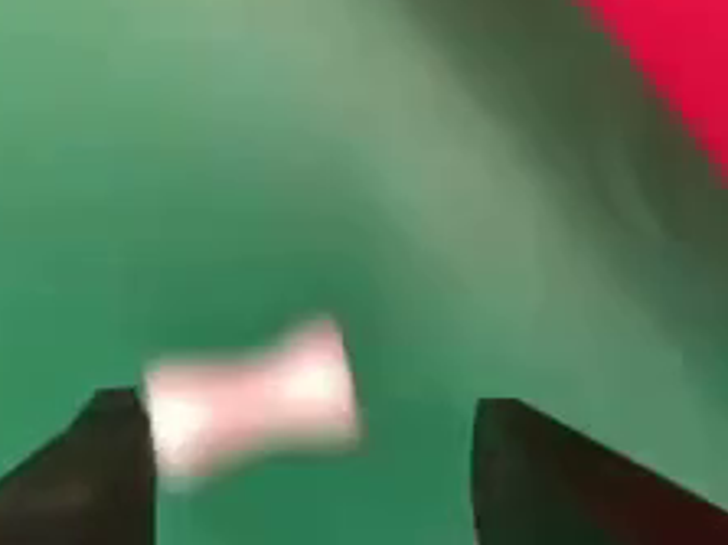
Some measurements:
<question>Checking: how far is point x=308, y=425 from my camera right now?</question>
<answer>15.9 cm</answer>
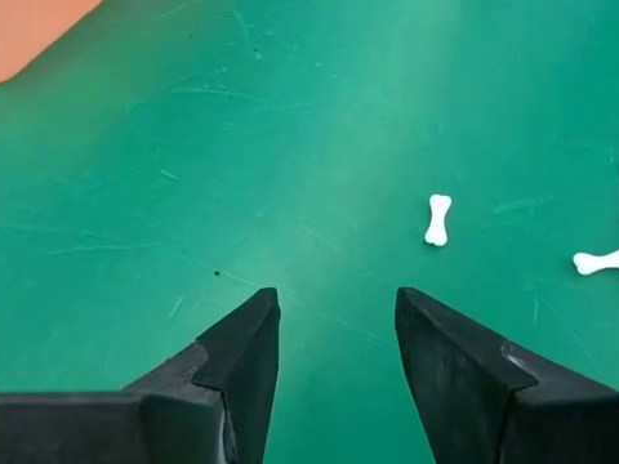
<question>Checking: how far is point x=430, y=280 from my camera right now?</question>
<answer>18.7 cm</answer>
